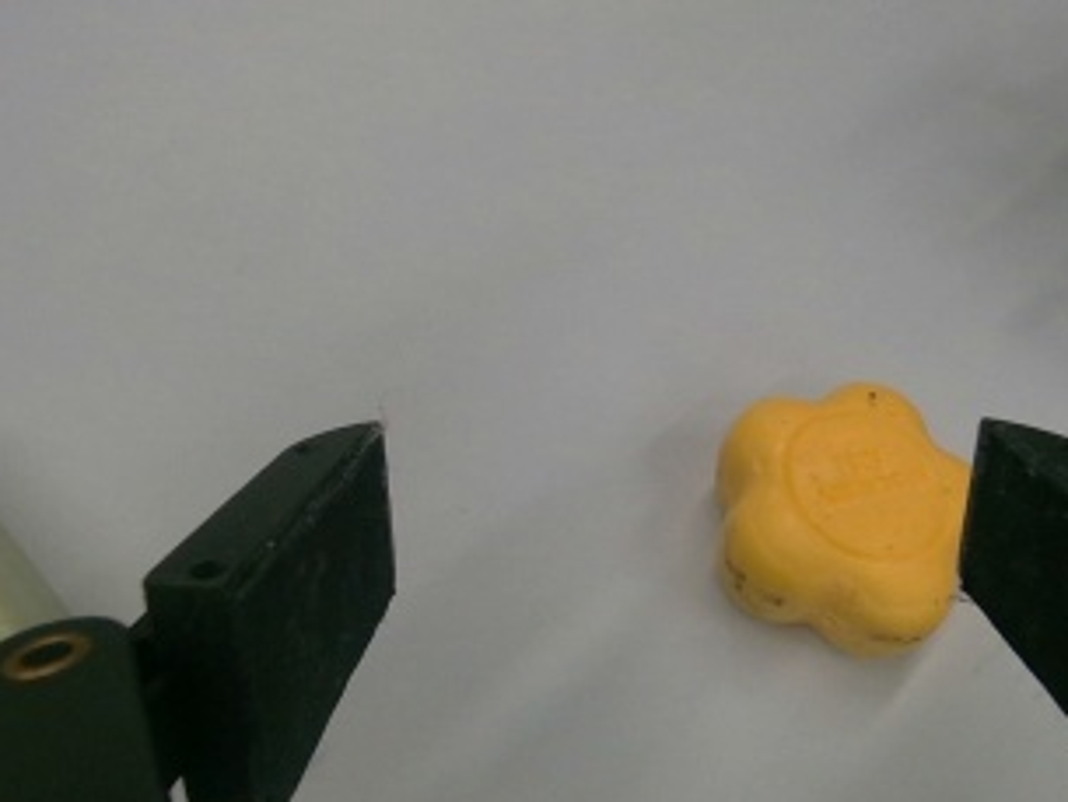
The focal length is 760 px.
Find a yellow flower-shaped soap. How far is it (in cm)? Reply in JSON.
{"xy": [842, 492], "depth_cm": 16.8}
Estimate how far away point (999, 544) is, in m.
0.091
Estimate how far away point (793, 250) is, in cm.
25.8
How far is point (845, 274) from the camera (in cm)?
25.3
